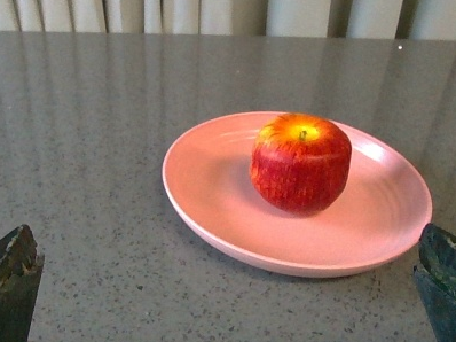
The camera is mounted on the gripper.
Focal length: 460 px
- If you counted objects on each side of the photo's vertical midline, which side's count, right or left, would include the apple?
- Right
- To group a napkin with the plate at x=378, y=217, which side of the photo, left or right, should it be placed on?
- Right
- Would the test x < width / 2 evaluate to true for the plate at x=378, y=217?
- No
